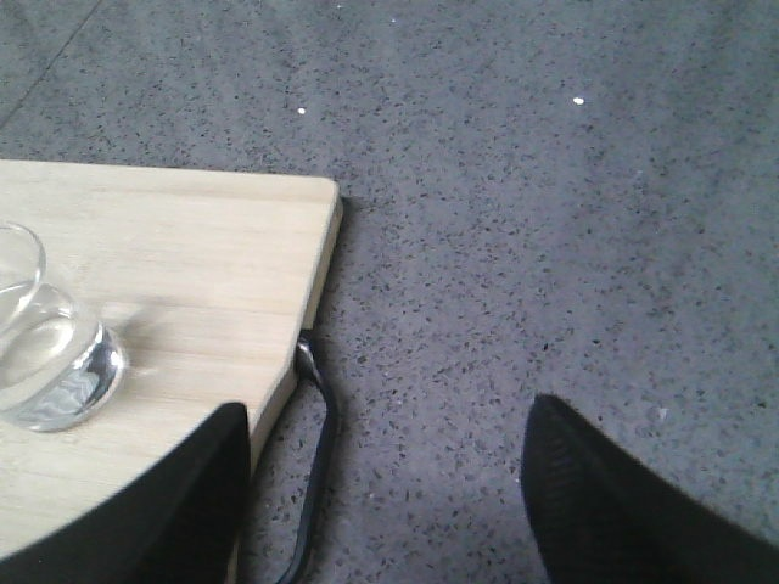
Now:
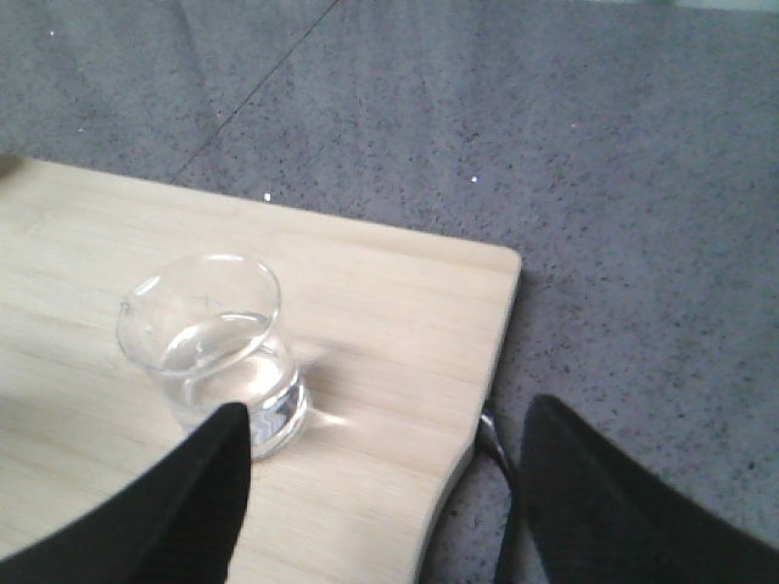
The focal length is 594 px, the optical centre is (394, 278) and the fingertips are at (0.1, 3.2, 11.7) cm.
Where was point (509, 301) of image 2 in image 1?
[325, 230]
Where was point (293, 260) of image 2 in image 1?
[106, 220]
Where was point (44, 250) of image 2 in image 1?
out of view
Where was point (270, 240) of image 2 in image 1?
[81, 201]
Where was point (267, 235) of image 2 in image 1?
[77, 197]
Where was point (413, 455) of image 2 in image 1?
[229, 393]
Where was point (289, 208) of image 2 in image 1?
[101, 166]
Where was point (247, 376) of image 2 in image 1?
[50, 342]
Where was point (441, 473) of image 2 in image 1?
[256, 405]
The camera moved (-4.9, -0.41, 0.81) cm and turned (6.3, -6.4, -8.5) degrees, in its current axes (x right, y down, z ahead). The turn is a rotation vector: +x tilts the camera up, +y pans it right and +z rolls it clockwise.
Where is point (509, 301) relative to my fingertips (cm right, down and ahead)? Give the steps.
In image 1: (325, 230)
Lens distortion: small
Corrected for the turn = (325, 230) rotated by (-6.3, 6.4, 8.5) degrees = (395, 291)
Disparity in x = 395 - 509 = -114 px
Pixels from centre = 395 - 394 = 1 px
Depth = (focal length * move right - pixels from centre * move ahead) / disparity = (594 * (-4.9) - 1 * 0.81) / (-114) = (-2910.6 - 0.81) / (-114) = -2911.41 / (-114) = 25.5 cm
Right of the camera = (x - centre x) * depth / focal length = (509 - 394) * 25.5 / 594 = 4.9 cm
Down from the camera = (y - centre y) * depth / focal length = (301 - 278) * 25.5 / 594 = 1.0 cm
Offset = (right, down, depth) - fingertips = (4.9, 1.0, 25.5) - (0.1, 3.2, 11.7) = (4.8, -2.2, 13.8) cm
Would the fingertips close on that exact spot? no
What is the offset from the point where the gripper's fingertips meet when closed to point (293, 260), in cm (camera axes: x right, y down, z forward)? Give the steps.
In image 1: (106, 220)
Lens distortion: small
Corrected for the turn = (106, 220) rotated by (-6.3, 6.4, 8.5) degrees = (192, 252)
Disparity in x = 192 - 293 = -101 px
Pixels from centre = 192 - 394 = -202 px
Depth = (focal length * move right - pixels from centre * move ahead) / disparity = (594 * (-4.9) - (-202) * 0.81) / (-101) = (-2910.6 - (-163.62)) / (-101) = -2746.98 / (-101) = 27.2 cm
Right of the camera = (x - centre x) * depth / focal length = (293 - 394) * 27.2 / 594 = -4.6 cm
Down from the camera = (y - centre y) * depth / focal length = (260 - 278) * 27.2 / 594 = -0.8 cm
Offset = (right, down, depth) - fingertips = (-4.6, -0.8, 27.2) - (0.1, 3.2, 11.7) = (-4.7, -4.0, 15.5) cm
Would the fingertips close on that exact spot? no
